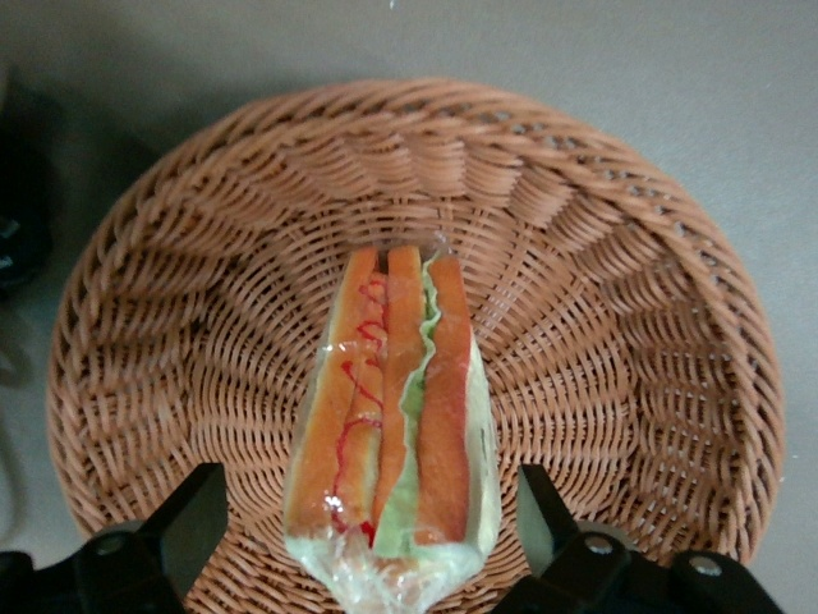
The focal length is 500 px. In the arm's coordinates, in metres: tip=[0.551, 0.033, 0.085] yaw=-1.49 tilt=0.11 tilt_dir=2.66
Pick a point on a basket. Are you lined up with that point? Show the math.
Basket: pixel (620, 325)
Where the gripper would land: (375, 472)
Offset right in the picture ≈ 0.100 m
Offset up in the picture ≈ 0.031 m
Picture right, in the arm's axes = (cos(yaw), sin(yaw)) = (cos(-1.49), sin(-1.49)) = (0.081, -0.997)
Picture up, in the arm's axes = (-sin(yaw), cos(yaw)) = (0.997, 0.081)
Move = offset right × picture right + offset up × picture up = 0.100 × (0.081, -0.997) + 0.031 × (0.997, 0.081) = (0.039, -0.097) m
New position = tip + move = (0.551, 0.033) + (0.039, -0.097) = (0.590, -0.064) m
Length of the move = √(0.039² + (-0.097)²) = 0.105 m
Lined up (within 0.02 m)? 0.105 ≥ 0.02, so no
